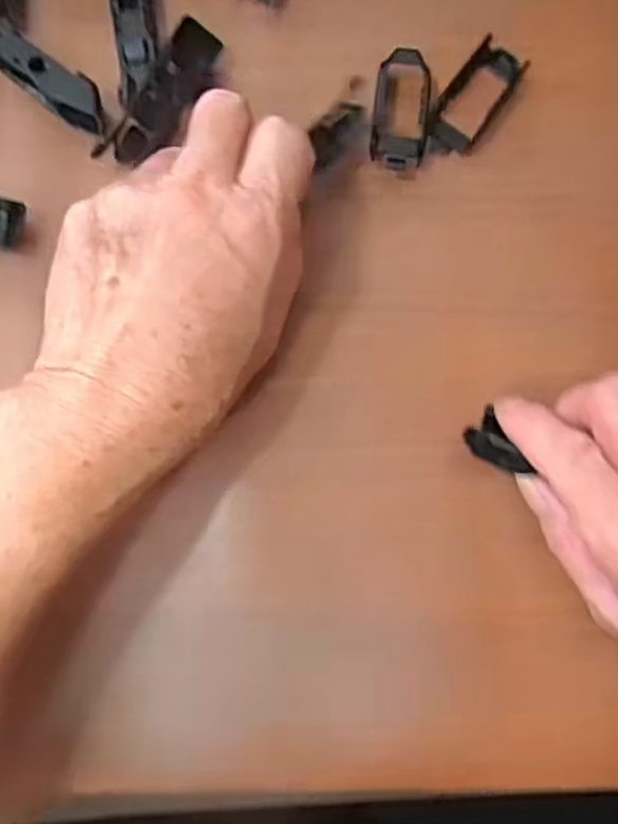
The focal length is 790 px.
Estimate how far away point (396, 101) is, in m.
0.32
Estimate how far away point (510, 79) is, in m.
0.32
